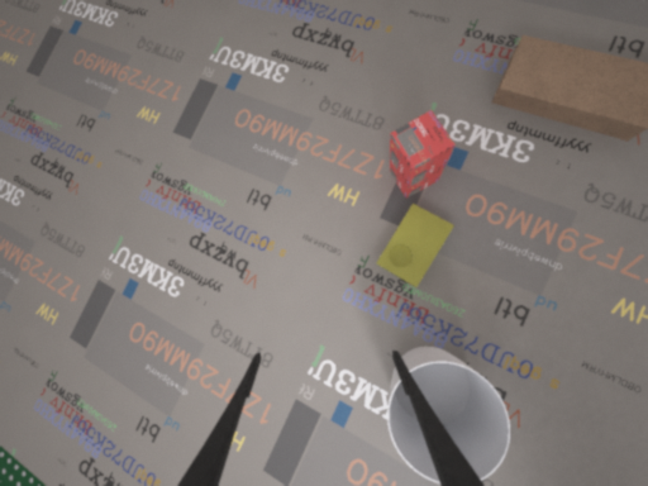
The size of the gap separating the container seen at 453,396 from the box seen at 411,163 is 0.17 m.
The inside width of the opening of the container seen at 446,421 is 0.09 m.
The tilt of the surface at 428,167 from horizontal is 90 degrees.
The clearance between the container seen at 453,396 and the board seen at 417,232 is 0.07 m.
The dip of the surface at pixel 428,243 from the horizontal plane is 0 degrees.
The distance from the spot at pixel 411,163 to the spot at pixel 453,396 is 0.26 m.
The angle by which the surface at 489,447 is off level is 88 degrees.
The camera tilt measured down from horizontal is 76 degrees.
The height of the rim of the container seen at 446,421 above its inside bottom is 0.10 m.
